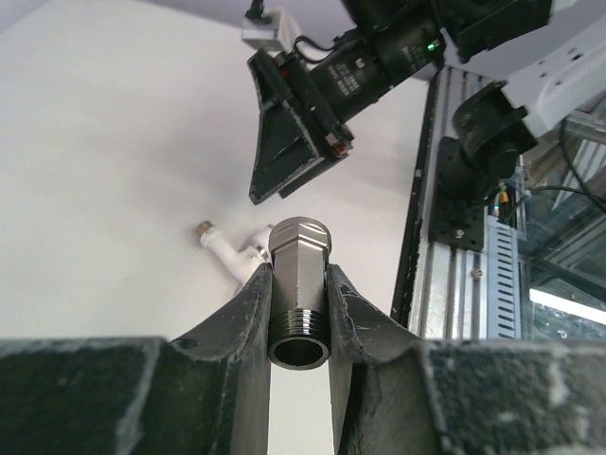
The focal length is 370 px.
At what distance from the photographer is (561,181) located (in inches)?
22.98

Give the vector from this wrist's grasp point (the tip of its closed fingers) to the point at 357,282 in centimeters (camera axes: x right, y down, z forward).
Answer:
(6.2, 4.5, 28.0)

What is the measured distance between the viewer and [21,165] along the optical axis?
0.46 meters

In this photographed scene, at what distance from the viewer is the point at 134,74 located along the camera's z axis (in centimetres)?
58.6

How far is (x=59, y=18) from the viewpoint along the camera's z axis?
0.65m

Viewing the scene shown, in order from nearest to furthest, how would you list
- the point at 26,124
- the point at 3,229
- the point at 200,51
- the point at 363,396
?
the point at 363,396, the point at 3,229, the point at 26,124, the point at 200,51

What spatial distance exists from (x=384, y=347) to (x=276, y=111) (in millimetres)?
271

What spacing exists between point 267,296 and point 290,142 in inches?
8.55

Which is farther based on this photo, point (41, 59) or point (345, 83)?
point (41, 59)

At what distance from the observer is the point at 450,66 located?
0.70 meters

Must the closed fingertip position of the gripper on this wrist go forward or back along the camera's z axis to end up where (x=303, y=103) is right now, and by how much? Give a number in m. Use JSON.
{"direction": "forward", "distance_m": 0.164}

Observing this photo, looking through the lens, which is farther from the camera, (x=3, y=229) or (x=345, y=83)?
(x=3, y=229)

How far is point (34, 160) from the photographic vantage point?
46.9 cm

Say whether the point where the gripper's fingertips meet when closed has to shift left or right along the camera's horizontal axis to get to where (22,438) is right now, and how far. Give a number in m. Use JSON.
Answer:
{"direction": "left", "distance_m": 0.021}

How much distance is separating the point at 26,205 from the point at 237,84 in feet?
1.14

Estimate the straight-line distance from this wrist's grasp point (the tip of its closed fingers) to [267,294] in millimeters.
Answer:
35

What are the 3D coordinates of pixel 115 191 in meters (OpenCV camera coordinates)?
(-0.238, -0.046, 0.457)

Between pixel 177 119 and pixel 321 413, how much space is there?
0.44 m

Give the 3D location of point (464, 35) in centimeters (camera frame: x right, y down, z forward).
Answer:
(12.1, -14.7, 27.8)

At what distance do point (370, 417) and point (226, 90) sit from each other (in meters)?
0.60

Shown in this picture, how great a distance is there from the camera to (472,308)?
42.8cm

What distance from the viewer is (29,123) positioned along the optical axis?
50.2 cm

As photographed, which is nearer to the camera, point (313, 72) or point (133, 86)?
point (313, 72)

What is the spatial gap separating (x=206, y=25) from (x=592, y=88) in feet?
2.05

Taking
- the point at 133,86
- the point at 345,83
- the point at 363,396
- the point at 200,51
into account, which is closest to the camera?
the point at 363,396

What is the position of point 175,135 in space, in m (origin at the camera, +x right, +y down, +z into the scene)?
(-0.185, -0.132, 0.523)

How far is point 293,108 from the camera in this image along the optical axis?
0.999 feet
